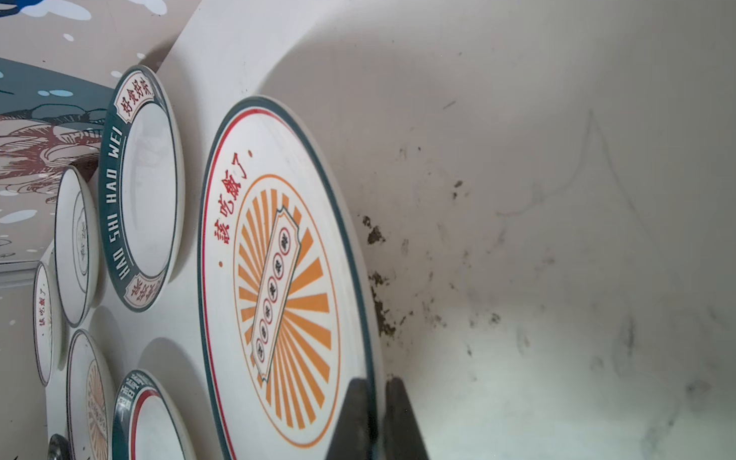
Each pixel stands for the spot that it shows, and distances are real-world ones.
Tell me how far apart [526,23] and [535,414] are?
0.111 meters

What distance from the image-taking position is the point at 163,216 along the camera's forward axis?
27.5 cm

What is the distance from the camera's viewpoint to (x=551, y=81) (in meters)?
0.095

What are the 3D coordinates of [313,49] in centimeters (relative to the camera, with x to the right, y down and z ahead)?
(-2.6, -8.2, 15.8)

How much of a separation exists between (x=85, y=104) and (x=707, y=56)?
44.5cm

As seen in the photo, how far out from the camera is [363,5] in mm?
137

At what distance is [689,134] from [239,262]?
0.610ft

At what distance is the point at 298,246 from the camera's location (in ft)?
0.493

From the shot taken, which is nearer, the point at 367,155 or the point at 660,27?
the point at 660,27

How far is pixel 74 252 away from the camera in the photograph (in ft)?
1.525

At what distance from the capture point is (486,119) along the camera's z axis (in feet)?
0.353

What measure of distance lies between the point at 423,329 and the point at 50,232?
0.740m

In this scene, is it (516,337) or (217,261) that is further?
(217,261)

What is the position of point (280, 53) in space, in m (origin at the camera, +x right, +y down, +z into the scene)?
(-0.047, -0.089, 0.176)

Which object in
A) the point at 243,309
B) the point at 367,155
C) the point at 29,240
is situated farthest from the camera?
the point at 29,240

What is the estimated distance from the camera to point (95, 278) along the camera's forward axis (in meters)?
0.398

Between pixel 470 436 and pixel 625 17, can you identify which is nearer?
pixel 625 17

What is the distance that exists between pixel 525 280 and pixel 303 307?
91 millimetres

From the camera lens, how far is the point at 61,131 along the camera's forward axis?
0.362m

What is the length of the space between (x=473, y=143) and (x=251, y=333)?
143 mm

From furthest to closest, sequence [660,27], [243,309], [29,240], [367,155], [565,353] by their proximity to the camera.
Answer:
1. [29,240]
2. [243,309]
3. [367,155]
4. [565,353]
5. [660,27]

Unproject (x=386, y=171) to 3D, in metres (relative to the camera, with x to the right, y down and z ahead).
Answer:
(0.008, -0.022, 0.136)

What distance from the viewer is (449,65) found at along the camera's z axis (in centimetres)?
11.5
